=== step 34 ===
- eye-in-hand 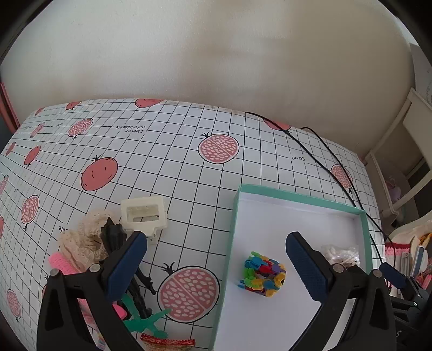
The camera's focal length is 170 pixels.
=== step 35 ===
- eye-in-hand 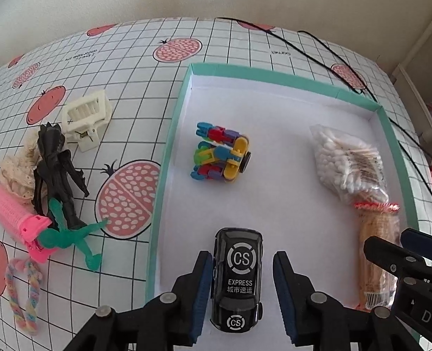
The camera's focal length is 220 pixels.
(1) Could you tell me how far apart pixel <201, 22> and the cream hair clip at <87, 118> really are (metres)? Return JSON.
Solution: {"value_m": 0.250}
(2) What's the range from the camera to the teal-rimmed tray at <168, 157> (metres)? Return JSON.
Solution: {"value_m": 0.160}
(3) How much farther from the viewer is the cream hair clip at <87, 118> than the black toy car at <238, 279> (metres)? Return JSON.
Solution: {"value_m": 0.059}
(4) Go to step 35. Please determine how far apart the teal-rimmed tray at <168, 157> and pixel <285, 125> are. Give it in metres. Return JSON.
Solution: {"value_m": 0.111}
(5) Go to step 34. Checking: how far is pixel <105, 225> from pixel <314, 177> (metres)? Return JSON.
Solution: {"value_m": 0.296}
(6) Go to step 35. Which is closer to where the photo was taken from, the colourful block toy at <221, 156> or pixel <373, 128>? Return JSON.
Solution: {"value": "colourful block toy at <221, 156>"}
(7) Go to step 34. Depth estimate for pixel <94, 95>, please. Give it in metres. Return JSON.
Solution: {"value_m": 0.347}
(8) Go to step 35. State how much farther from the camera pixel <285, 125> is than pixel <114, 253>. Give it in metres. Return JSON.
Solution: {"value_m": 0.048}
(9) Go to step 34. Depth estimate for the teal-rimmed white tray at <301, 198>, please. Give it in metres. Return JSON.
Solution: {"value_m": 0.195}
